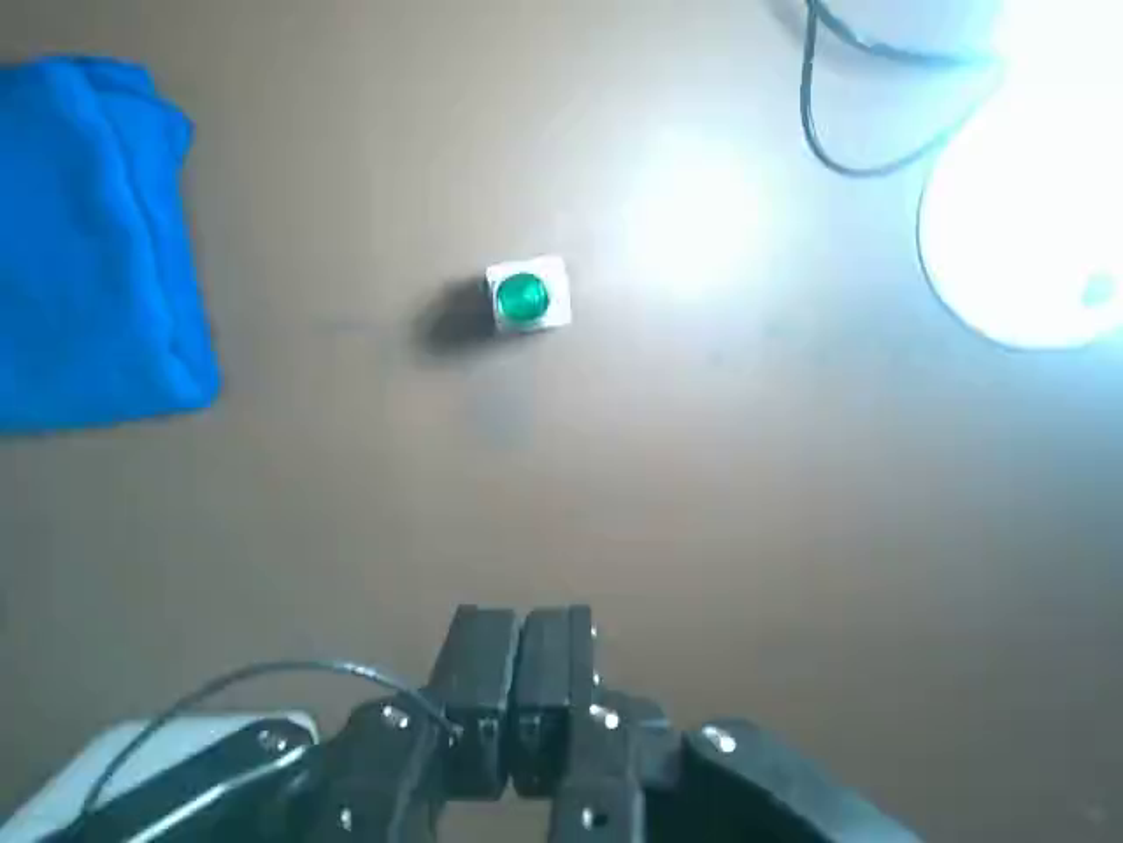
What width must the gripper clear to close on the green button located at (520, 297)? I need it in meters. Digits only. 0.022
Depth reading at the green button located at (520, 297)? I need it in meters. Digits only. 0.294
